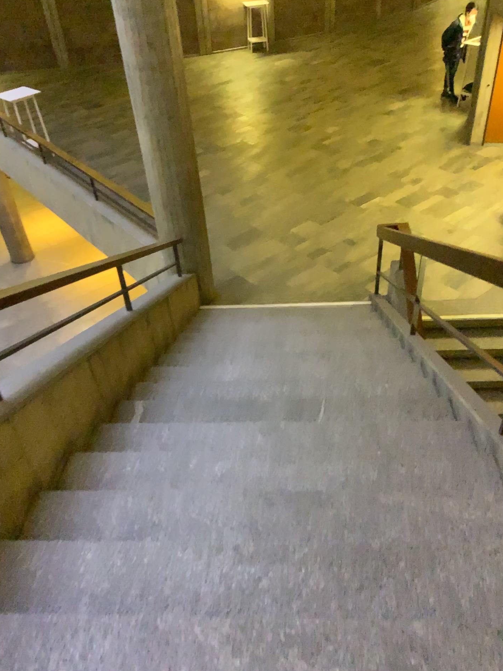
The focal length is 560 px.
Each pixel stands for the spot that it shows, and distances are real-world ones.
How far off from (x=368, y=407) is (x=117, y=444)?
4.58 feet

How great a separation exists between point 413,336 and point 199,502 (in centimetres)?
258

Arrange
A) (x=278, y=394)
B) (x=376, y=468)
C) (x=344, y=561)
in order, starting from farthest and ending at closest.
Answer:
1. (x=278, y=394)
2. (x=376, y=468)
3. (x=344, y=561)

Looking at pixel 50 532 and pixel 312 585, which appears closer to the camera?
pixel 312 585

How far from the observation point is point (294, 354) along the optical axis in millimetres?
4330

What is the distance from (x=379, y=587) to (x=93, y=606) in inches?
34.4

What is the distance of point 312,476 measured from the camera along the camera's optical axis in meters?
2.44

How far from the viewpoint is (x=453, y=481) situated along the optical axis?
2.38 metres

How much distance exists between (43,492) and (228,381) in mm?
1629

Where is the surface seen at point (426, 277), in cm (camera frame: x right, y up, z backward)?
(137, 45, -441)

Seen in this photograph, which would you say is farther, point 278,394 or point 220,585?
point 278,394

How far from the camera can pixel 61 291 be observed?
9.76ft

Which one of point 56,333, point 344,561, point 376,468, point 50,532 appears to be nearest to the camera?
point 344,561

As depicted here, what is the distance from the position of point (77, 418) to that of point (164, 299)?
80.4 inches

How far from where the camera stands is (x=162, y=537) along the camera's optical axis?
2.06 metres

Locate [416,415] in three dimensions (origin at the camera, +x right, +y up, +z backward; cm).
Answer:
(89, -43, -304)

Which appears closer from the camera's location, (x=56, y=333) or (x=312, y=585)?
(x=312, y=585)

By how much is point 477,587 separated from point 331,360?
2.49 metres

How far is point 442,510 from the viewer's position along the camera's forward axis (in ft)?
7.16

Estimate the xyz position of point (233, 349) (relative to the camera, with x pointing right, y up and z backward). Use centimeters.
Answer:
(-15, -11, -454)

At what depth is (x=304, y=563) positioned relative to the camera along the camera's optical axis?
1.87 m

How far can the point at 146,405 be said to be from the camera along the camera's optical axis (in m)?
3.43

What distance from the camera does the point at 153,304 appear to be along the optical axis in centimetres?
442
